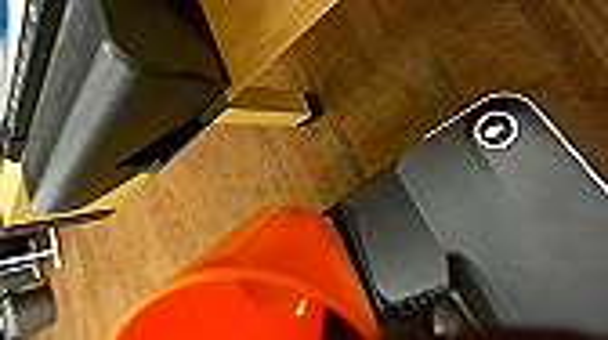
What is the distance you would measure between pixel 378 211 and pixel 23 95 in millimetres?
581

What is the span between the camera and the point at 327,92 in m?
1.01

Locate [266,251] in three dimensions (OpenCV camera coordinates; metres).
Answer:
(-0.013, 0.027, 0.109)

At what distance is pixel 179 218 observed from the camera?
5.855 feet

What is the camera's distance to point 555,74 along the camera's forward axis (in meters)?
0.64

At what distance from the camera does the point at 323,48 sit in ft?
3.28

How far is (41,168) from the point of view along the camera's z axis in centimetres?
24.8

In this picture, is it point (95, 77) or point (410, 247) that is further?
point (410, 247)

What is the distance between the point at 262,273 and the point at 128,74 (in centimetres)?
11.2

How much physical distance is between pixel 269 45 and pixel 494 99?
38.2 cm

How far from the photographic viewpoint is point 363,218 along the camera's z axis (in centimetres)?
70.1

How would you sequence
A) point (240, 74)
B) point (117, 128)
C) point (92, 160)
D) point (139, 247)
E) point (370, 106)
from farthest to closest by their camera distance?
point (139, 247) → point (370, 106) → point (240, 74) → point (92, 160) → point (117, 128)

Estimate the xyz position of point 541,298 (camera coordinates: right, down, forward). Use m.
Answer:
(0.326, 0.178, 0.451)

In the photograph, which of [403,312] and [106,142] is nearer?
[106,142]

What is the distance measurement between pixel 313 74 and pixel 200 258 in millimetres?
992

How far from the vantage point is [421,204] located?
56.3cm

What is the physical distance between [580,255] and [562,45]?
17.08 inches

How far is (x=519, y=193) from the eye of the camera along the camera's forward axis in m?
0.46

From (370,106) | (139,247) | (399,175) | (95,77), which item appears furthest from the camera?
(139,247)

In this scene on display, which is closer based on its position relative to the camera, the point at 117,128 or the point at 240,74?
the point at 117,128

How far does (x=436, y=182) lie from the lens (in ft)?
1.78

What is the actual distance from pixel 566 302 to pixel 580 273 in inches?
1.76

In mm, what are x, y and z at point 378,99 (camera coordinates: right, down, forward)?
(203, -193, 899)
